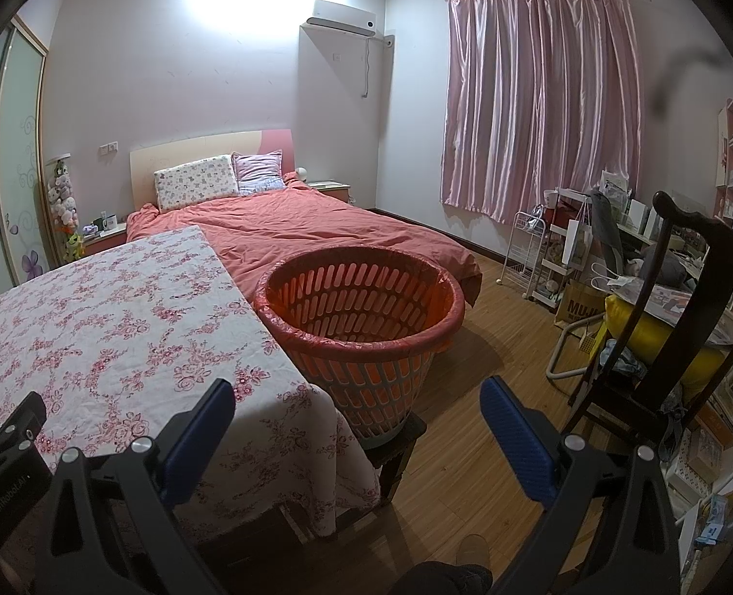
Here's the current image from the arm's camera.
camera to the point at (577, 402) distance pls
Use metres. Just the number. 0.852
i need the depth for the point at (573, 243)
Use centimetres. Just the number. 141.0
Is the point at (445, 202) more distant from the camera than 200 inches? no
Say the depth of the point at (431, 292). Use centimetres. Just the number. 45.5
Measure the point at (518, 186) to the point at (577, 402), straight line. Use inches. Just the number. 70.9
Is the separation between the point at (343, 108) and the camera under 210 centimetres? no
